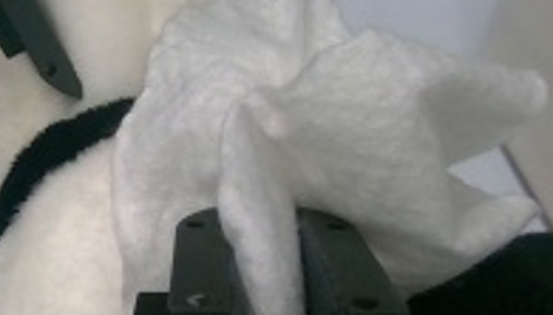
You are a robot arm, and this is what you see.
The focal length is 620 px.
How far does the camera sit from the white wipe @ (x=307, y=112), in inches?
3.7in

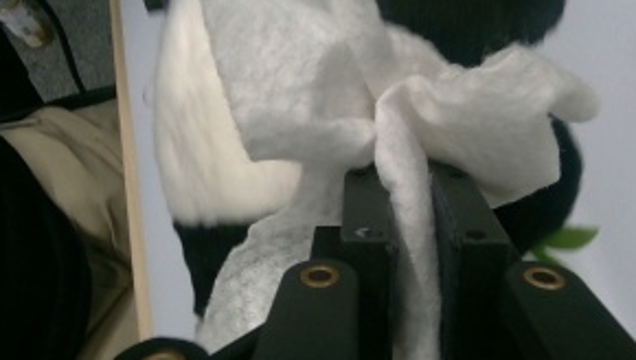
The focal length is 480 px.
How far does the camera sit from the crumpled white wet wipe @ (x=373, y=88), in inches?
4.0in

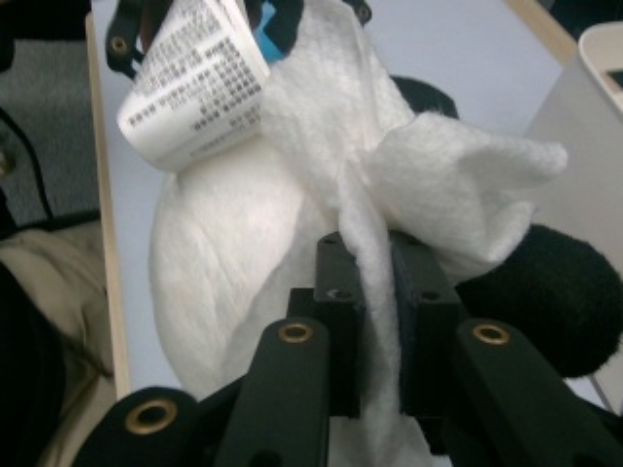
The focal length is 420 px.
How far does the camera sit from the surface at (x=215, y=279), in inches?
4.8in

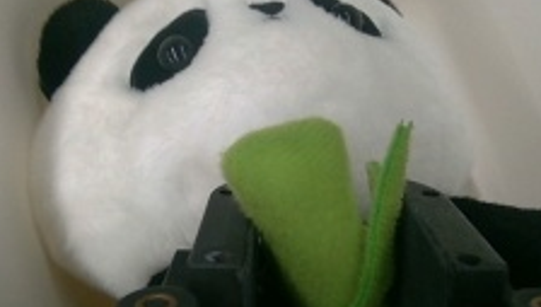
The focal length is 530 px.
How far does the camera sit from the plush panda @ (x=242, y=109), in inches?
4.5in

